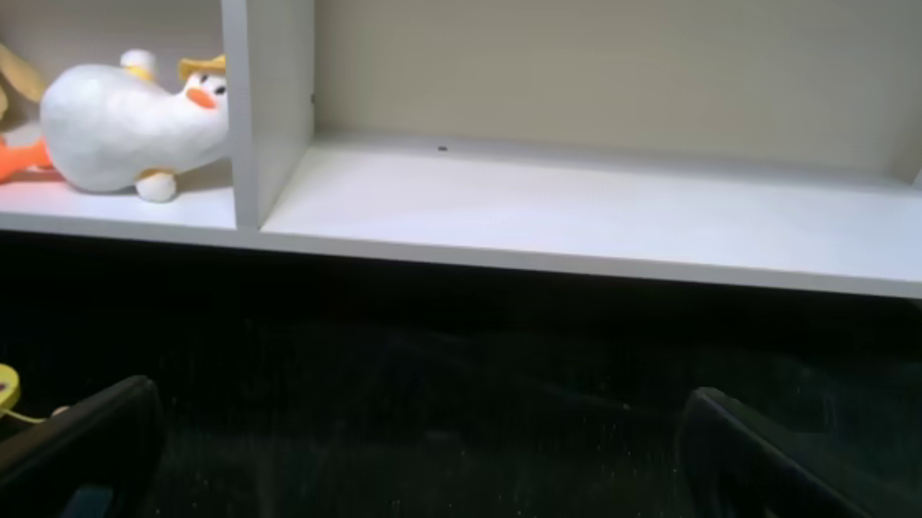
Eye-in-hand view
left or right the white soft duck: Left.
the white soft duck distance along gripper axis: 24.3 cm.
